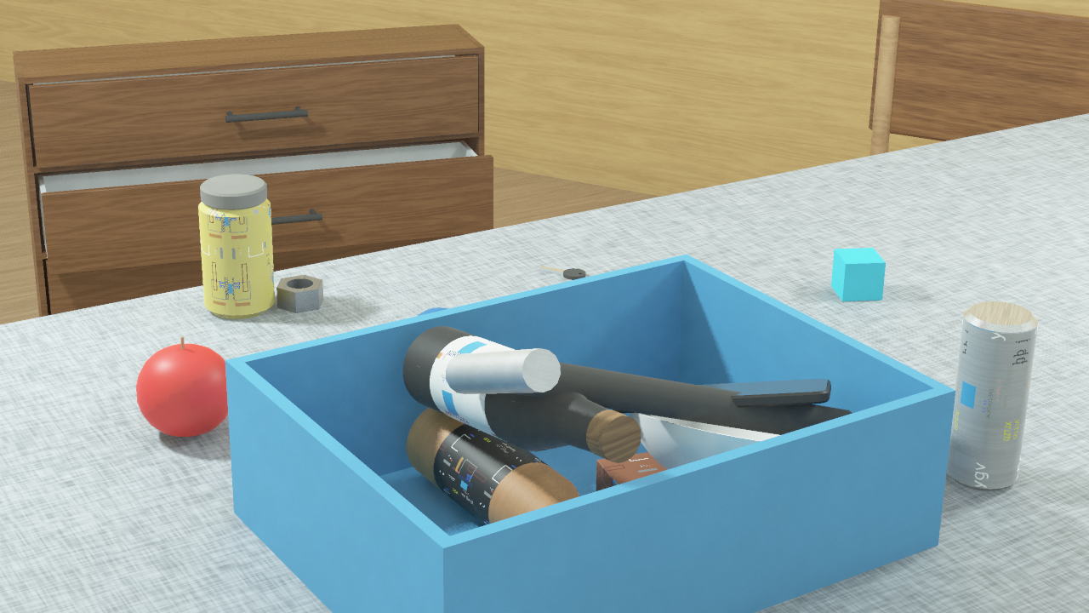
Question: Distance of the cube at pixel [858, 274] from the lens? Measure in meters.
Answer: 1.66 m

Question: Camera distance of the hammer at pixel [623, 391]? Measure in meters.
Answer: 1.17 m

Question: Say whether the key at pixel [567, 272] sits closer to the lens than pixel [259, 75] does. Yes or no?
Answer: yes

Question: Depth reading at the can at pixel [991, 395]? Measure in meters.
Answer: 1.30 m

Question: What's the range from the camera to pixel [478, 535]? Measure in meters.
Answer: 1.02 m

Question: Can you tell how far pixel [827, 363] is from the camera? Measure in meters.
Answer: 1.31 m

